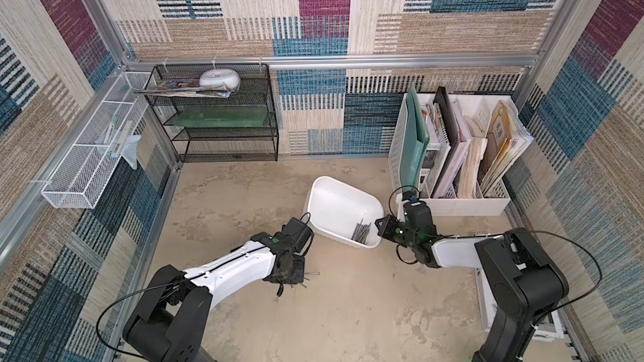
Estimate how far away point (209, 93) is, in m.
0.814
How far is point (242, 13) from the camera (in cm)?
85.8
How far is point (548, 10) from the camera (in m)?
0.870
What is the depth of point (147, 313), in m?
0.463
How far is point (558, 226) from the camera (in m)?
0.930
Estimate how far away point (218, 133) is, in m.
1.176
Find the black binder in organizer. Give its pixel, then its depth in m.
(441, 100), 0.943 m
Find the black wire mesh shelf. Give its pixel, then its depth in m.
(209, 113), 1.089 m
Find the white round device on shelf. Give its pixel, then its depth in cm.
(214, 78), 91.1 cm
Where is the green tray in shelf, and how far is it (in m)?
(223, 117), 0.963 m
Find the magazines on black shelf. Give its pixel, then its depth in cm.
(220, 84), 80.3 cm
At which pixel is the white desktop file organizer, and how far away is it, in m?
(451, 155), 0.869 m
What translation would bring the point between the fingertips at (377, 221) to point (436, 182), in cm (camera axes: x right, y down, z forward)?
16.4, -11.9, -4.3
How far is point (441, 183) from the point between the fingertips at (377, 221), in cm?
21.5
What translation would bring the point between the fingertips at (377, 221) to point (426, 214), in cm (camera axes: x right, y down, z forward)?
7.9, -3.9, -21.9
